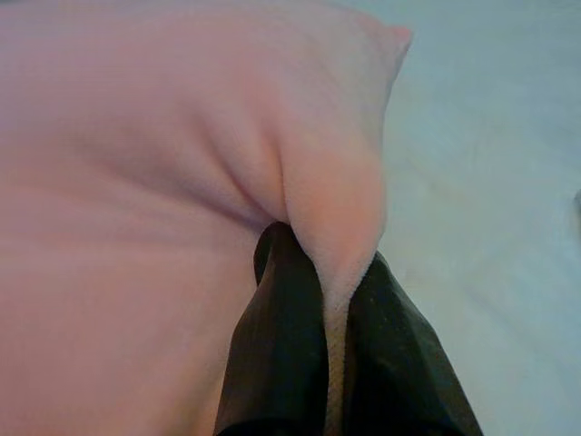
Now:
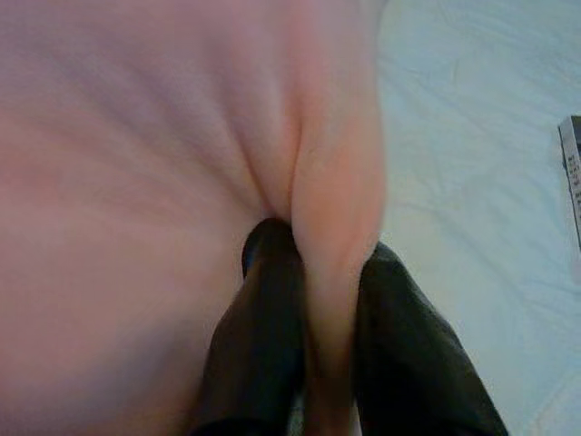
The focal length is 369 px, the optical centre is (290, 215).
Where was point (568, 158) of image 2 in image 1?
out of view
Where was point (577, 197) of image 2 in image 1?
out of view
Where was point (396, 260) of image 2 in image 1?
on the gripper
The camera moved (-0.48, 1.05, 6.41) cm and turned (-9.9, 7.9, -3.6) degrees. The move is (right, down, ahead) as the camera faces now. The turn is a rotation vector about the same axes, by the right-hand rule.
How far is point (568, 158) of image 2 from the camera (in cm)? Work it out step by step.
In image 1: out of view, so can't triangulate
Depth by eye ≈ 25.5 cm
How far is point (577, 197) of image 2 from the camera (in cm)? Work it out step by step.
In image 1: out of view, so can't triangulate
Depth by eye ≈ 23.4 cm
